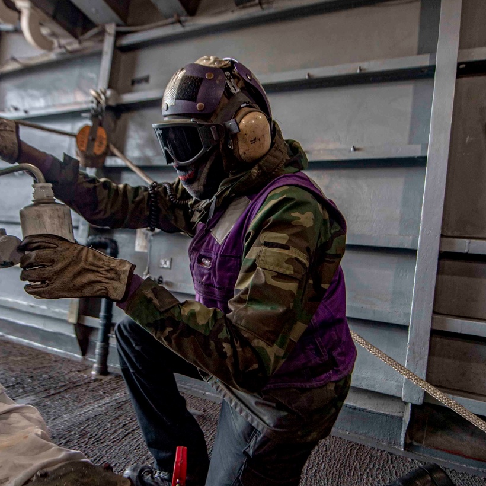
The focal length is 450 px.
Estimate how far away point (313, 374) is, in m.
1.027
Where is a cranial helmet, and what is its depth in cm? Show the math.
Location: (214, 112)
Endpoints: (153, 126), (268, 102)
Span in pixels = sqrt((268 - 153)^2 + (126 - 102)^2) = 117 px
Actual span ≈ 28.5 cm
Distance from the camera = focal length * actual span / span in pixels = 450 * 28.5 / 117 = 109.6 cm
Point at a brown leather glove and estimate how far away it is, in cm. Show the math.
Location: (71, 270)
Endpoints: (21, 260), (130, 281)
Span in pixels = sqrt((130 - 21)^2 + (281 - 260)^2) = 111 px
Actual span ≈ 21.5 cm
Distance from the camera = focal length * actual span / span in pixels = 450 * 21.5 / 111 = 87.2 cm
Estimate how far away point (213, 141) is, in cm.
108.6
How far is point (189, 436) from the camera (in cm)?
130.2
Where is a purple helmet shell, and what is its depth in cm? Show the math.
Location: (210, 88)
Endpoints: (163, 95), (258, 82)
Span in pixels = sqrt((258 - 163)^2 + (95 - 82)^2) = 96 px
Actual span ≈ 23.3 cm
Distance from the camera = focal length * actual span / span in pixels = 450 * 23.3 / 96 = 109.2 cm
